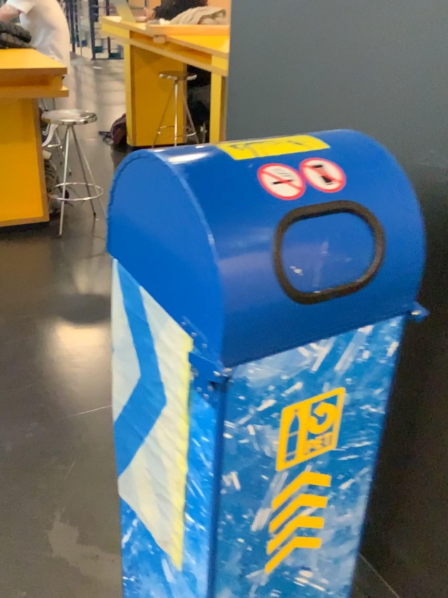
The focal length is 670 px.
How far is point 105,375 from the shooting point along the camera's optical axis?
237 cm

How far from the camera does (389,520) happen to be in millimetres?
1479

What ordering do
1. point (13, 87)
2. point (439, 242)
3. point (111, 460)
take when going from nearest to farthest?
point (439, 242)
point (111, 460)
point (13, 87)

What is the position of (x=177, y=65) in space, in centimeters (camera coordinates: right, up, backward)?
(-31, 155, -453)

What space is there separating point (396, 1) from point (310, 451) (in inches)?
31.7

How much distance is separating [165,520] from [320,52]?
0.99 meters

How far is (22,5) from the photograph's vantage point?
3.79 metres

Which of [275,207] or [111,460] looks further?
[111,460]

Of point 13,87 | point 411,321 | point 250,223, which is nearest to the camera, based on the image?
point 250,223

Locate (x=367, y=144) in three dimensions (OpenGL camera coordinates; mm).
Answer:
(225, 242, -1055)

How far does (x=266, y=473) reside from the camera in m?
1.06

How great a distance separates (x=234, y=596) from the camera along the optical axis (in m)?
1.14

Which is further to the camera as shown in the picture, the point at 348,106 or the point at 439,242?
the point at 348,106

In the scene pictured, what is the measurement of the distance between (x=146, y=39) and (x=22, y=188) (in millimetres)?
1615

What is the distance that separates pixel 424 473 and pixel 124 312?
27.9 inches

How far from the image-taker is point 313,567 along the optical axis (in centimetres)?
124

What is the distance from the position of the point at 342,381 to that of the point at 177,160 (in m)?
0.42

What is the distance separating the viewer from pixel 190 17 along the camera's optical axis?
456cm

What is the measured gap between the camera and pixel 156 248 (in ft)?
3.27

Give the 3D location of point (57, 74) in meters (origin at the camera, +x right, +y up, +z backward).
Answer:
(-0.73, 0.98, -2.99)

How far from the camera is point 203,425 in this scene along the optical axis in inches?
39.0

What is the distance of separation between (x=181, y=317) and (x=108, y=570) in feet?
3.07
